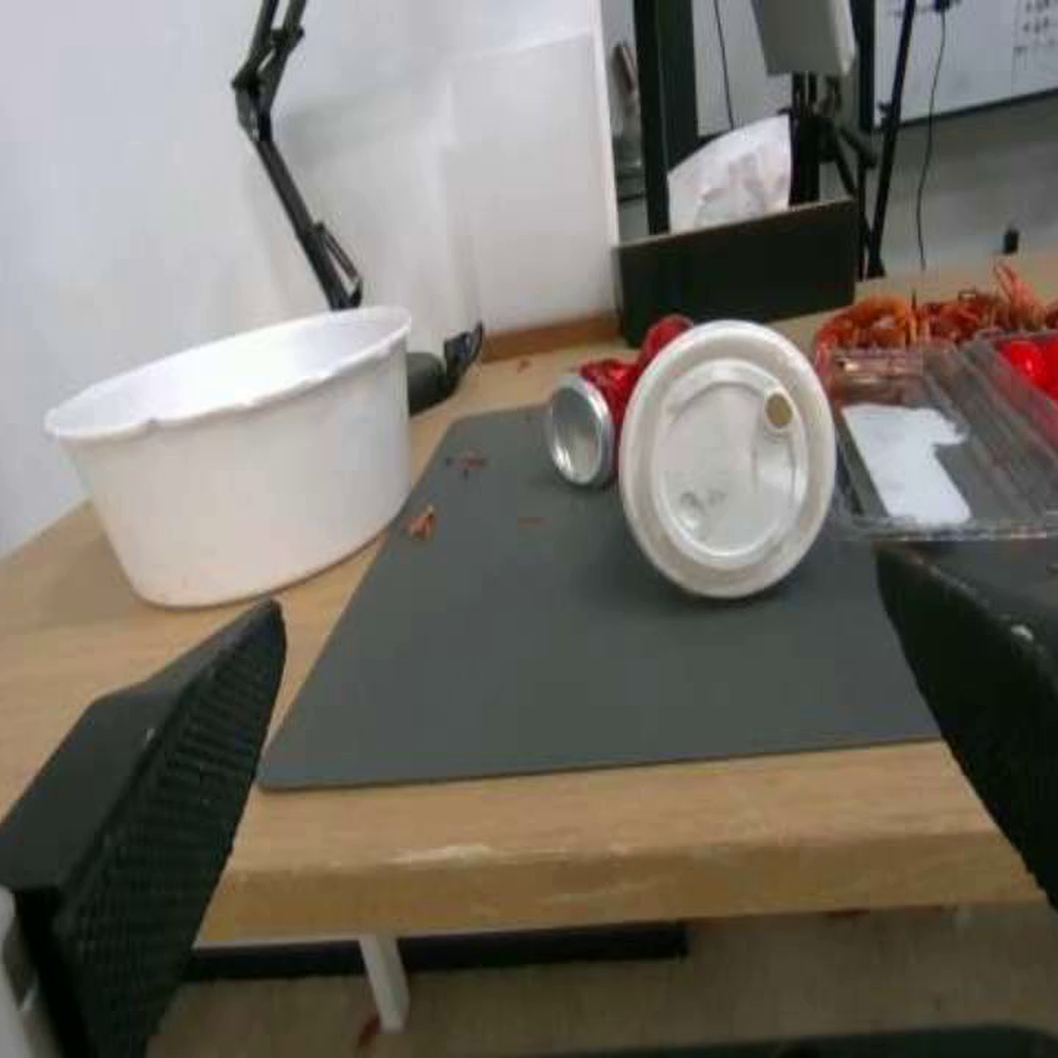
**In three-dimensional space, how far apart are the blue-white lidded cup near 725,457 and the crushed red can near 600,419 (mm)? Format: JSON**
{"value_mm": 133}

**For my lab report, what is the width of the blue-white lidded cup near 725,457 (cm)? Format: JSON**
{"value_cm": 9.0}

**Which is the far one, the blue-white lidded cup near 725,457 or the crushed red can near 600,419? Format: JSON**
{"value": "crushed red can"}

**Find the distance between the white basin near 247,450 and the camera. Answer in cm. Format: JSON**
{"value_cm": 38.1}

